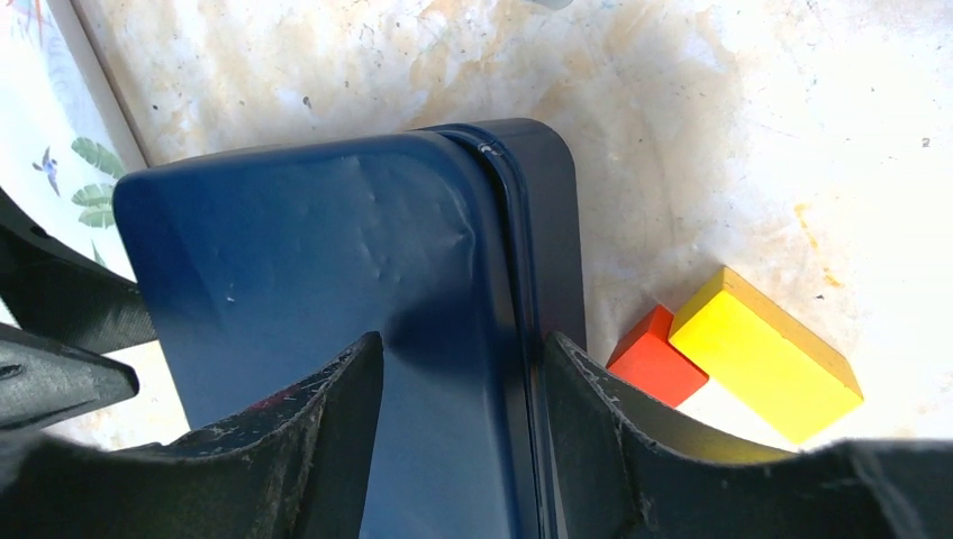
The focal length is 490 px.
Input: Which way, right or left, should the robot turn its wrist to bring the yellow block located at column 743, row 339 to the middle of the picture?
Output: right
Input: Should a person facing the camera turn right to look at the yellow block located at column 743, row 339?
Output: no
Input: Would you agree or disagree that, from the camera's view, the red block located at column 646, row 362 is not on the gripper's left?
Output: agree
